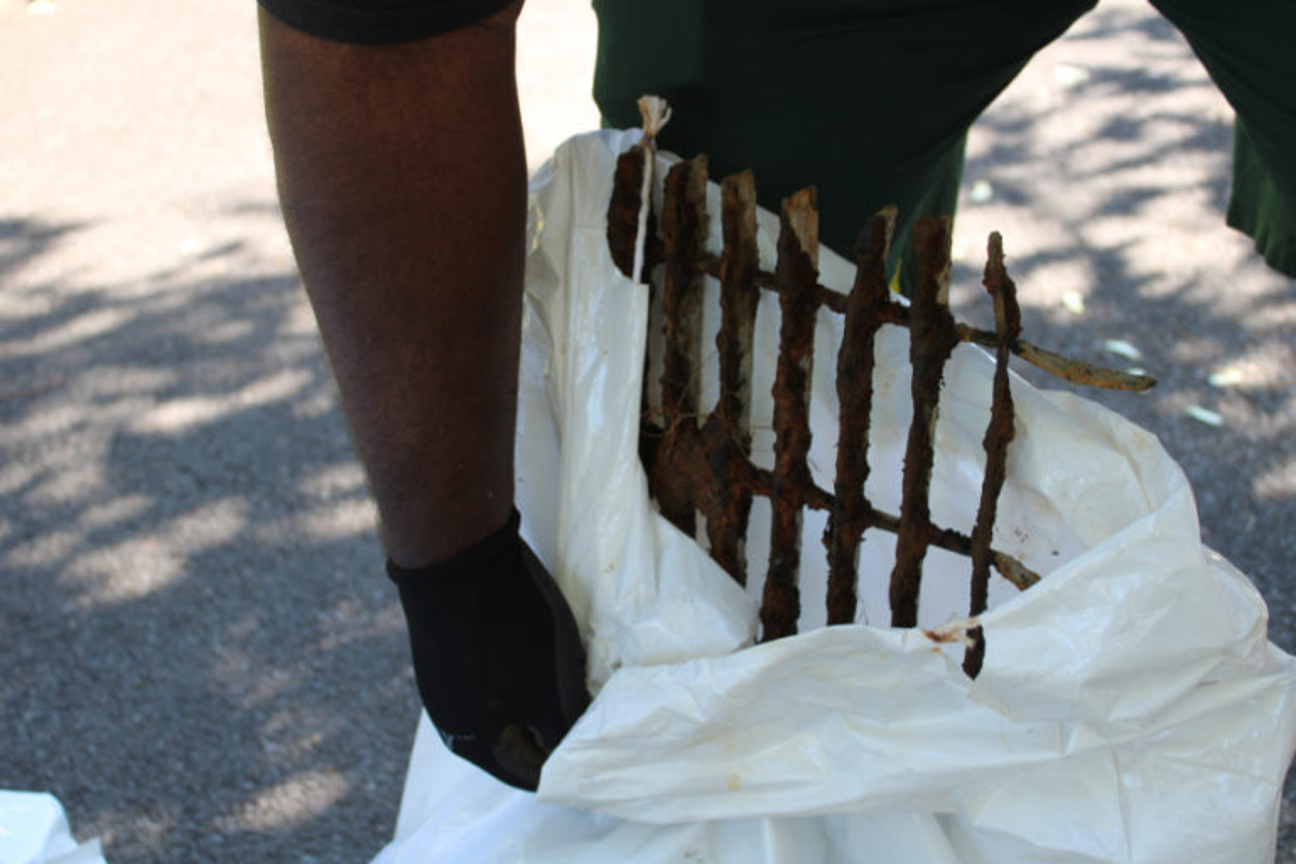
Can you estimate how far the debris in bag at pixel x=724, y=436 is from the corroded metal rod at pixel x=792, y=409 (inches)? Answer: 2.0 in
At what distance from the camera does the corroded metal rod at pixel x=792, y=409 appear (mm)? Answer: 980 mm
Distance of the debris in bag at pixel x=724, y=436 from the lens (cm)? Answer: 102.0 cm
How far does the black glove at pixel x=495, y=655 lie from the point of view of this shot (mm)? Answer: 992 mm
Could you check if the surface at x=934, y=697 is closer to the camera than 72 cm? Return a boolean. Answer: false
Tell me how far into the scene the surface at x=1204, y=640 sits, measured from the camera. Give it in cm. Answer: 89.1 cm
